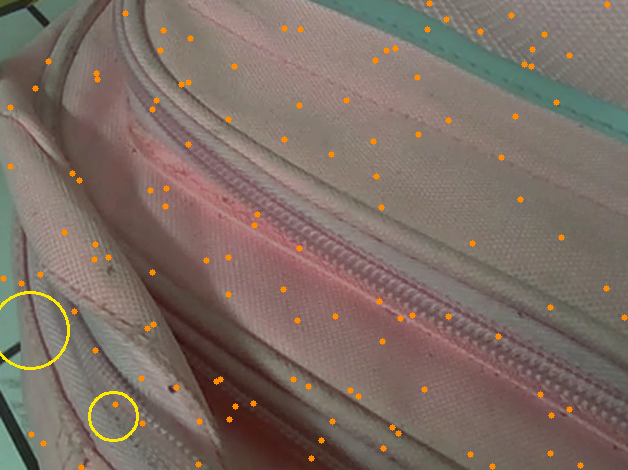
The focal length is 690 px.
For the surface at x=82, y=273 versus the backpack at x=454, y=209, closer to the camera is the surface at x=82, y=273.
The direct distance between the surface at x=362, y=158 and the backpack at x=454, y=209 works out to 0.022 m.
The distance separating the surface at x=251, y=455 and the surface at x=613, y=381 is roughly 0.060 m.
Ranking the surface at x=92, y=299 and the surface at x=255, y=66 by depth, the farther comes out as the surface at x=255, y=66.
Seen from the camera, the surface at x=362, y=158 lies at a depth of 0.142 m.
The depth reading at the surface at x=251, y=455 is 0.116 m.
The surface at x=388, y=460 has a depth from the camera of 0.113 m.
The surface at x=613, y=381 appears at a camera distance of 0.115 m.
